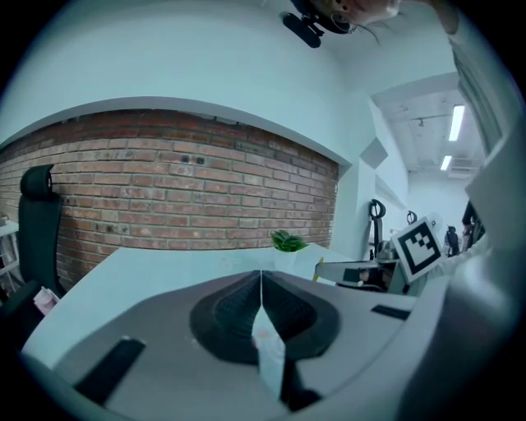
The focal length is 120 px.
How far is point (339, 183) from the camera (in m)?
0.97
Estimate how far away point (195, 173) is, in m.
0.53
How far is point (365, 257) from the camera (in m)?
1.02
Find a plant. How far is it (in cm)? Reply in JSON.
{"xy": [283, 242], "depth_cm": 48.0}
